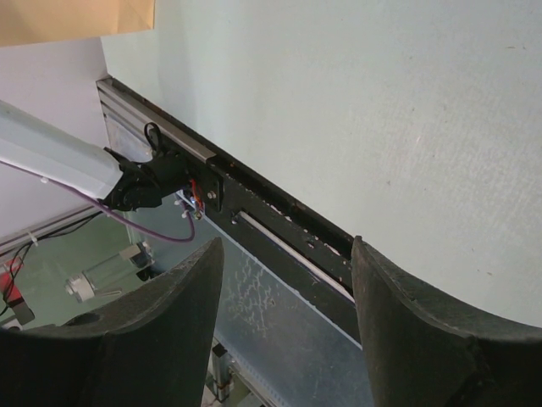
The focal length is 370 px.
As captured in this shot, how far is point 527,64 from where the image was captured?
228 mm

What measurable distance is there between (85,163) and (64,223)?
45.6 centimetres

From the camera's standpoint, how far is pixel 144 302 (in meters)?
0.085

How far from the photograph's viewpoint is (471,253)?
0.314m

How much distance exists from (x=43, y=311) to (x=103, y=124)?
49.0 cm

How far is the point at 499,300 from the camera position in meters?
0.312

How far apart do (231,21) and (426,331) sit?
0.421 metres

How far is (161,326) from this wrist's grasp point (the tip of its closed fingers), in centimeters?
7.9

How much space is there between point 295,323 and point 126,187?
1.076 ft

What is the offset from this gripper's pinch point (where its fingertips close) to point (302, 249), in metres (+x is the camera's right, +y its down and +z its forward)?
(0.037, 0.045, 0.341)

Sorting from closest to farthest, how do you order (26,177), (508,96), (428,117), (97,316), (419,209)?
(97,316)
(508,96)
(428,117)
(419,209)
(26,177)

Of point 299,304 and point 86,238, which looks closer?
point 299,304

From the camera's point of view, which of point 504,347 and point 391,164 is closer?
point 504,347

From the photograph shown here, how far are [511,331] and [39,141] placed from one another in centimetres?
49.1

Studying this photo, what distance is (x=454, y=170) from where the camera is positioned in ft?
0.965

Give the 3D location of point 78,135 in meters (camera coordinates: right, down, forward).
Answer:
(-0.410, -0.146, 0.797)

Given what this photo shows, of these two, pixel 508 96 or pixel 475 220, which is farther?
pixel 475 220

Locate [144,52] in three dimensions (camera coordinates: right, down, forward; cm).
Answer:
(-19.8, -23.8, 58.2)

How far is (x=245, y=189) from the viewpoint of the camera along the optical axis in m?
0.531

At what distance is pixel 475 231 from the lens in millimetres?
302

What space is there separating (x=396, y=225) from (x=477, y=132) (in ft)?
0.406

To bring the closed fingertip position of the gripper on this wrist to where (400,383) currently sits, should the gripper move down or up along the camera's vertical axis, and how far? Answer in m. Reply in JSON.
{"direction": "down", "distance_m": 0.024}

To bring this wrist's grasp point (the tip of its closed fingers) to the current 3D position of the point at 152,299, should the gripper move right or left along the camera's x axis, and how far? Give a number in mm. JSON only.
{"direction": "left", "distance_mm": 34}

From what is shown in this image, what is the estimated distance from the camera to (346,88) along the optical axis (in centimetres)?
33.8

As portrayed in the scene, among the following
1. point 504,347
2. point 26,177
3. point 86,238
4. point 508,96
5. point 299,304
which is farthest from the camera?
point 86,238

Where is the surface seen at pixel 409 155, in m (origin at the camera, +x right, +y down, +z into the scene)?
(0.124, -0.043, 0.319)

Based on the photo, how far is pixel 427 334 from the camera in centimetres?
6.6
